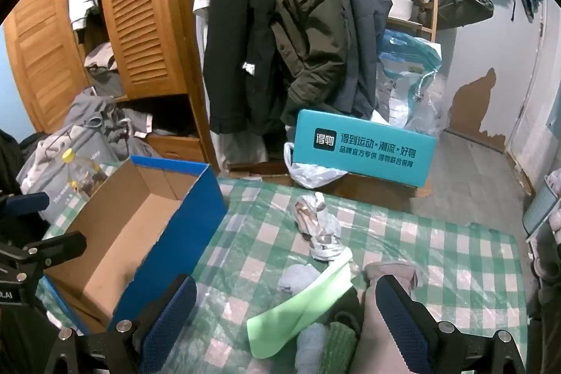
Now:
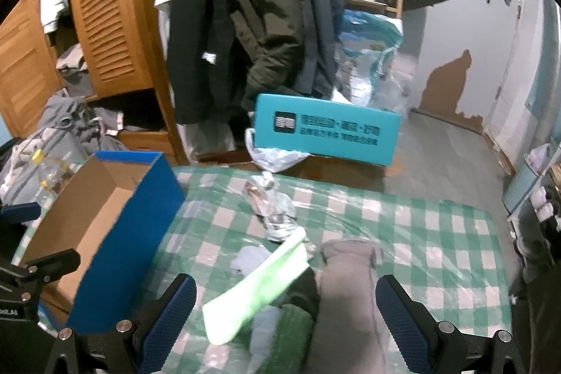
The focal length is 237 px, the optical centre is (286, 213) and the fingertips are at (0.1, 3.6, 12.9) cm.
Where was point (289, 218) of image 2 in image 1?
[335, 238]
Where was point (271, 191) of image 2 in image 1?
[322, 212]
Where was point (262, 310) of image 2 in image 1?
[308, 328]
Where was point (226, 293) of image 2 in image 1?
[272, 309]
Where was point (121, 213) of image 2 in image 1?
[167, 225]
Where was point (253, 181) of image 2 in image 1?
[303, 200]
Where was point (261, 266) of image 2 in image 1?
[310, 286]
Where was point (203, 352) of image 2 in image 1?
[245, 366]
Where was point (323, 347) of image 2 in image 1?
[364, 363]
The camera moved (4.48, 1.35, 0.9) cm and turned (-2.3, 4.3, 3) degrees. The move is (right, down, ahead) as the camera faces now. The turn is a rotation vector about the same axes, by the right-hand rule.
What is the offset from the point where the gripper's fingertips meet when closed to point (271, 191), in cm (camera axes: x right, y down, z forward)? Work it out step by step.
In image 1: (322, 212)
Lens distortion: small
Without the rotation = (322, 212) rotated by (2.3, -4.3, -3) degrees = (304, 201)
Parallax in x = 304 − 271 = 33 px
Pixels from centre = 304 − 286 = 18 px
Depth = (focal length × move right − pixels from centre × move ahead) / parallax = (237 × 4.48 − 18 × 0.9) / 33 = (1061.76 − 16.2) / 33 = 1045.56 / 33 = 31.7 cm
Right of the camera = (x − centre x) × depth / focal length = (271 − 286) × 31.7 / 237 = -2.0 cm
Down from the camera = (y − centre y) × depth / focal length = (191 − 213) × 31.7 / 237 = -2.9 cm
From the fingertips = (right, down, depth) − fingertips = (-2.0, -2.9, 31.7) − (0.1, 3.6, 12.9) = (-2.1, -6.5, 18.8) cm
Between the fingers? no
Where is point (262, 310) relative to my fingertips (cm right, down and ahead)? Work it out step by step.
In image 1: (308, 328)
Lens distortion: too large to triangulate
Depth ≈ 27.4 cm
Right of the camera ≈ -3.0 cm
Down from the camera ≈ 12.0 cm
From the fingertips = (right, down, depth) − fingertips = (-3.0, 12.0, 27.4) − (0.1, 3.6, 12.9) = (-3.1, 8.4, 14.5) cm
Between the fingers? no
